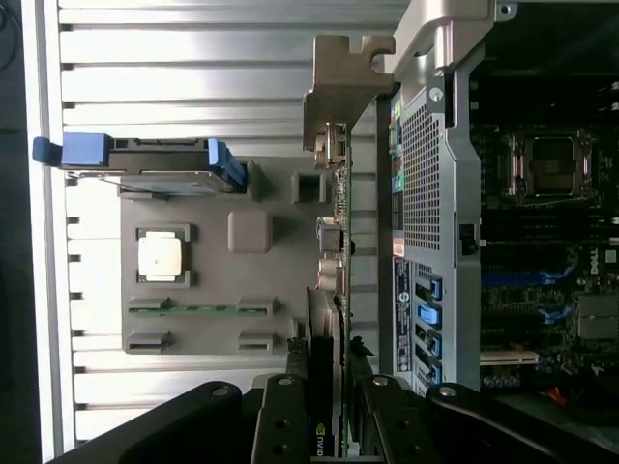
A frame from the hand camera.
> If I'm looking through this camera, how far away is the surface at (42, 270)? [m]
0.399 m
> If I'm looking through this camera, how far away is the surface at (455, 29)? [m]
0.238 m
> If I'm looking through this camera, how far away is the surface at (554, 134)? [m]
0.389 m
